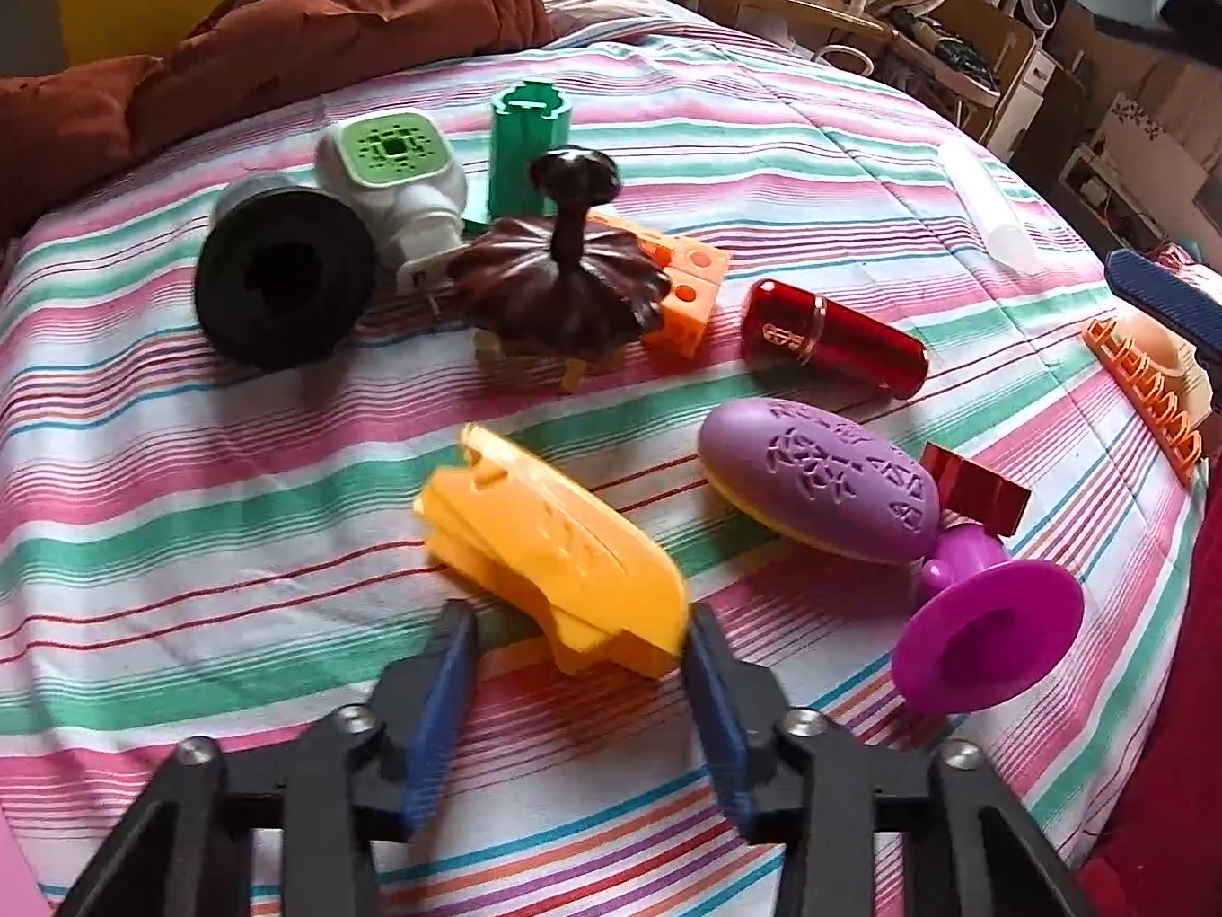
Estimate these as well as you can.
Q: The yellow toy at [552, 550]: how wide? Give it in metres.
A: 0.029 metres
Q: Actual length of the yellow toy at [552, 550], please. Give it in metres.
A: 0.067 metres
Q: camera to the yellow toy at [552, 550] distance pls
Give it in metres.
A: 0.112 metres
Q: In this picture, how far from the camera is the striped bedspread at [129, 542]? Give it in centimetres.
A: 12.0 centimetres
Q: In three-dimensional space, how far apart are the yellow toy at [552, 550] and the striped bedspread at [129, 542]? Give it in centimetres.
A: 12.4 centimetres
